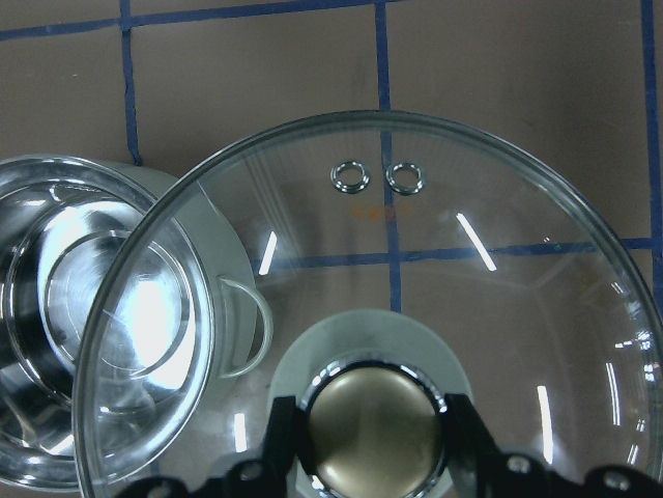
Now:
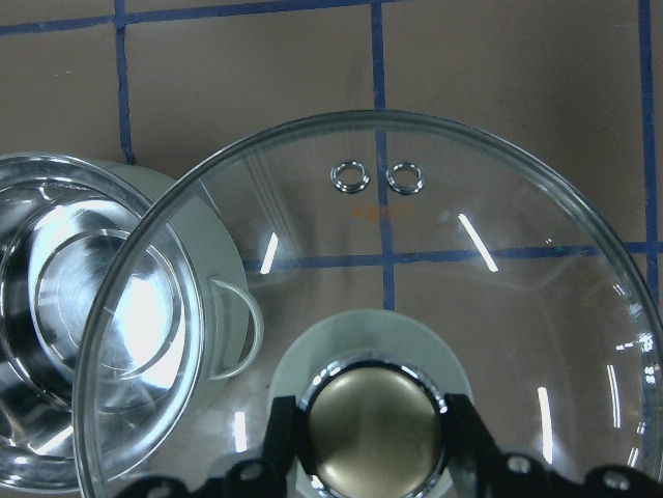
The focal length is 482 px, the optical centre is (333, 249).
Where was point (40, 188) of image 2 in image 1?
[51, 189]
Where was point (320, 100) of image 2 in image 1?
[325, 100]
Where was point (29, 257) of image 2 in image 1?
[38, 259]
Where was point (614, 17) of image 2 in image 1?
[617, 14]
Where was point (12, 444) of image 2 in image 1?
[25, 445]
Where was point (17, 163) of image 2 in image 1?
[27, 165]
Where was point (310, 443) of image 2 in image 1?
moved
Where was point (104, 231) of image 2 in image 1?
[112, 232]
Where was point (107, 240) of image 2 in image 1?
[115, 241]
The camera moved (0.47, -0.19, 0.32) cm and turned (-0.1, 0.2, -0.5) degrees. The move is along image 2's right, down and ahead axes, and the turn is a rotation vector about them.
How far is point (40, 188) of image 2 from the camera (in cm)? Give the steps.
Same point in image 1: (51, 189)
Lens distortion: small
With the camera's turn undone = (51, 189) rotated by (0.1, -0.2, 0.5) degrees = (49, 186)
Disparity in x = 49 - 40 = 9 px, too small to triangulate
Estimated depth ≈ 36.1 cm
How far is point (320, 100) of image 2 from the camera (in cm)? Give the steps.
Same point in image 1: (325, 100)
Lens distortion: small
With the camera's turn undone = (325, 100) rotated by (0.1, -0.2, 0.5) degrees = (325, 99)
Disparity in x = 325 - 320 = 5 px, too small to triangulate
Estimated depth ≈ 44.7 cm
